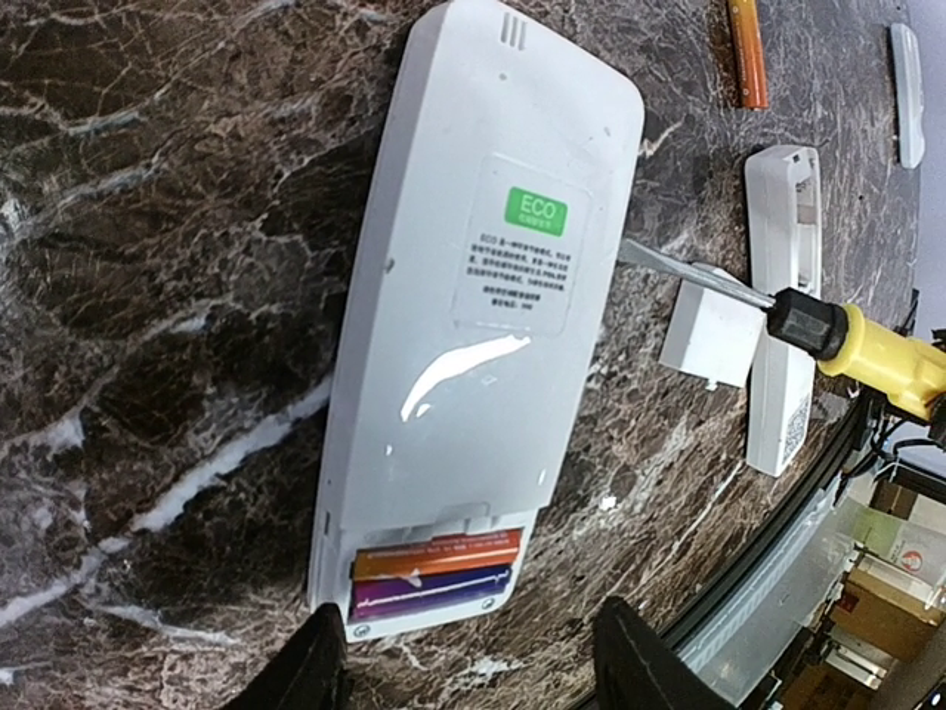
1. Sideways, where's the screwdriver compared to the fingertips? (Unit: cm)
7.8 centimetres right
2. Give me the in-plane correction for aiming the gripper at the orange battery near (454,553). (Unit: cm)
0.4 centimetres left, 0.3 centimetres up
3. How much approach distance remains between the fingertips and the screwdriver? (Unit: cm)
about 3.4 centimetres
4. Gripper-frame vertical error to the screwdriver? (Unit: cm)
5.4 centimetres up
